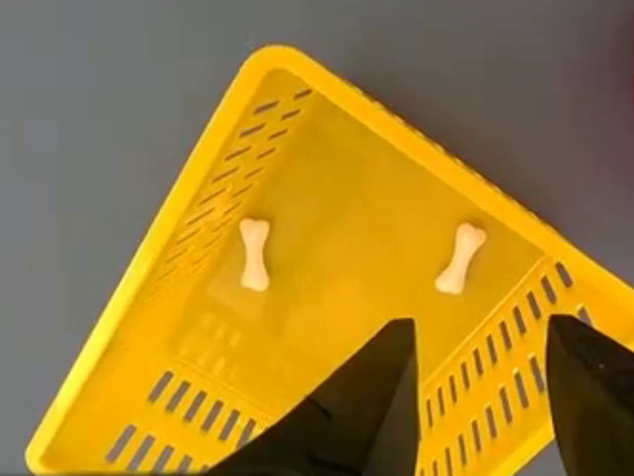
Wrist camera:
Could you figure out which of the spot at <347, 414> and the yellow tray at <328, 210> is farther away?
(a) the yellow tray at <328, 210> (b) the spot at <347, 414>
(a)
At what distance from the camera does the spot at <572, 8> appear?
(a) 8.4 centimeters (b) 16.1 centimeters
(b)
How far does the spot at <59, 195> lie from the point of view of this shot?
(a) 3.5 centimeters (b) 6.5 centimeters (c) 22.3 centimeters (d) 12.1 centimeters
(c)
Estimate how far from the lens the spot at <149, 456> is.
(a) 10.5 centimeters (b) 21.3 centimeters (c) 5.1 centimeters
(b)
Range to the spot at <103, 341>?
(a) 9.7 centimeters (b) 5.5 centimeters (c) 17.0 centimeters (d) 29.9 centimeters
(c)
